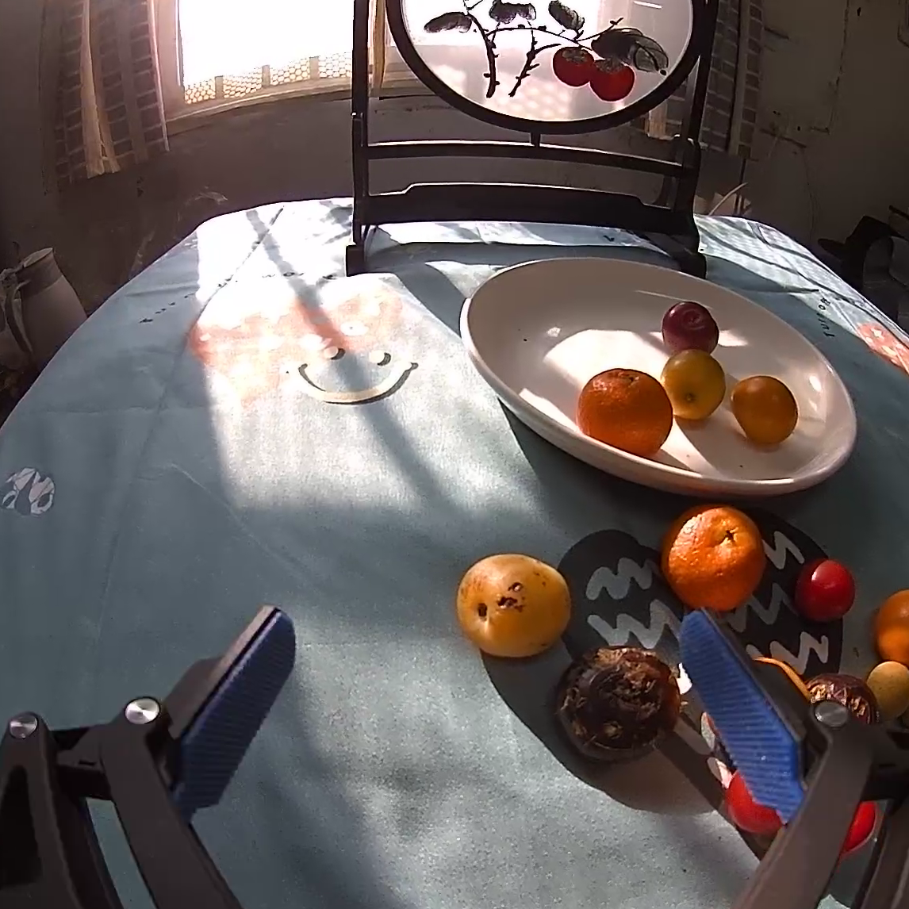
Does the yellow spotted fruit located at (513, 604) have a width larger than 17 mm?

yep

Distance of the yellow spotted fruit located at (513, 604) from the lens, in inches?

6.0

